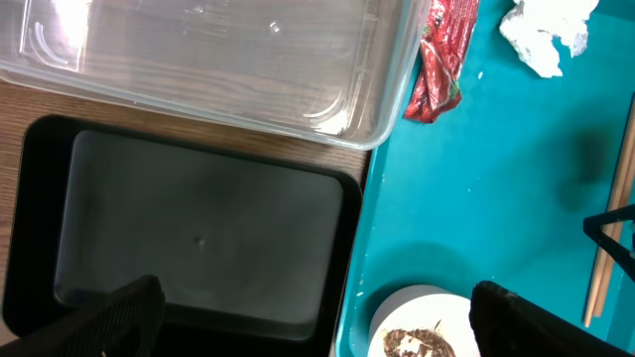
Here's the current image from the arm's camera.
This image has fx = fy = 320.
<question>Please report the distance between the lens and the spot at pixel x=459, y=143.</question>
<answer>About 306 mm</answer>
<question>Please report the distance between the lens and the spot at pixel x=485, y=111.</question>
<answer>About 304 mm</answer>
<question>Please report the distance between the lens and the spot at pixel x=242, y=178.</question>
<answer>About 301 mm</answer>
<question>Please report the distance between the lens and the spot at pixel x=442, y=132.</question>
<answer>About 304 mm</answer>
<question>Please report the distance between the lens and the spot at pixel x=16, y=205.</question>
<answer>About 252 mm</answer>
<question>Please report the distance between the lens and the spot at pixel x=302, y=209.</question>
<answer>About 308 mm</answer>
